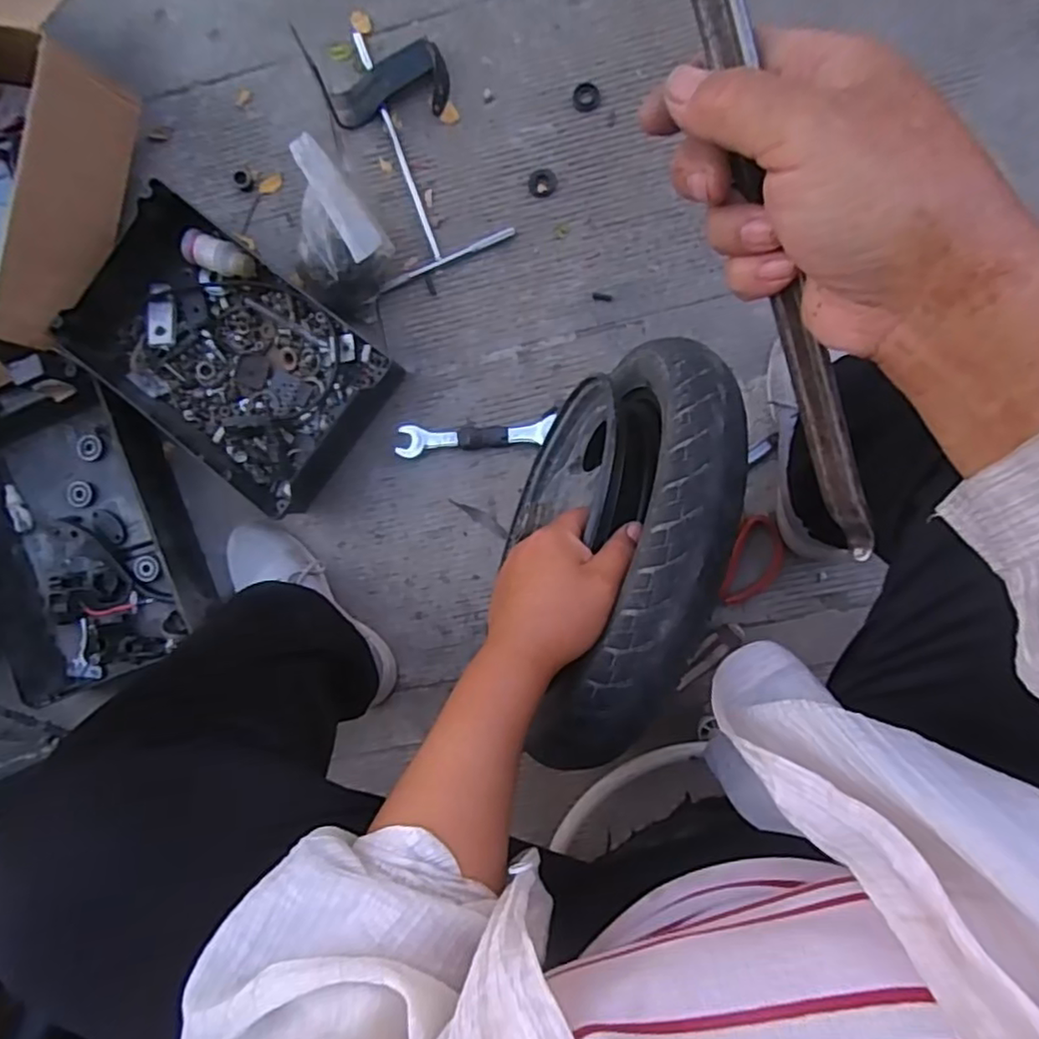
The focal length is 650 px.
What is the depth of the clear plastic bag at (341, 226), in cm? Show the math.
Endpoints: (288, 147), (386, 279)
True size: about 17.3 cm
Size in the image = sqrt((386 - 288)^2 + (279 - 147)^2) = 164 px
Depth = focal length * true size / size in the image = 650 * 17.3 / 164 = 68.6 cm
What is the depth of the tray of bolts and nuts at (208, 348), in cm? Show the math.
Endpoints: (103, 266), (349, 453)
True size: about 34.6 cm
Size in the image = sqrt((349 - 103)^2 + (453 - 266)^2) = 309 px
Depth = focal length * true size / size in the image = 650 * 34.6 / 309 = 72.8 cm
